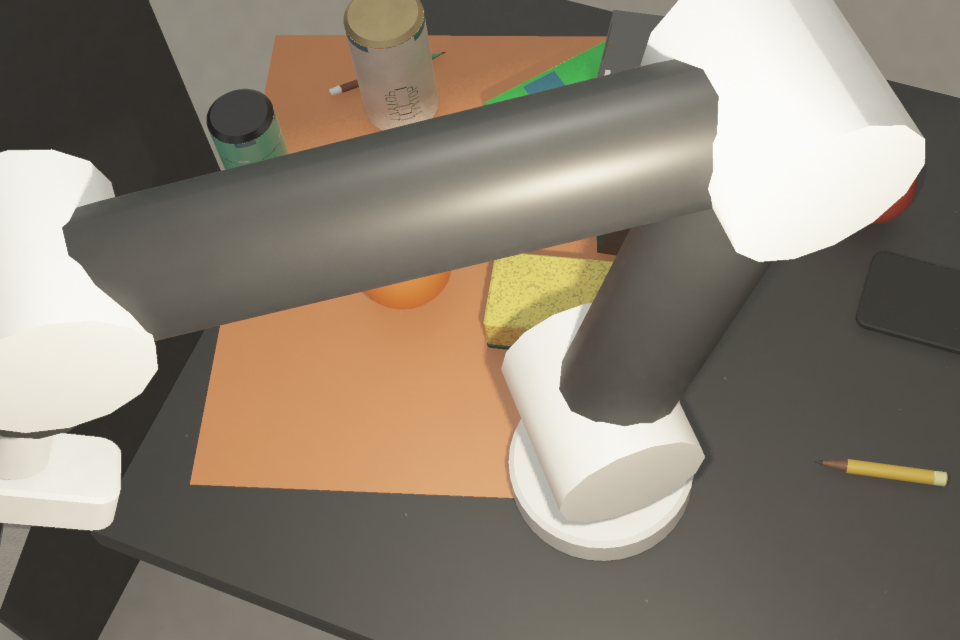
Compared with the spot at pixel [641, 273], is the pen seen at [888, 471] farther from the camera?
yep
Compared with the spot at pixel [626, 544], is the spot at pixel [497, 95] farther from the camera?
yep
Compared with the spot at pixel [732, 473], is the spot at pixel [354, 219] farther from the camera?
nope
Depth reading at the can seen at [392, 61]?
43.7 inches
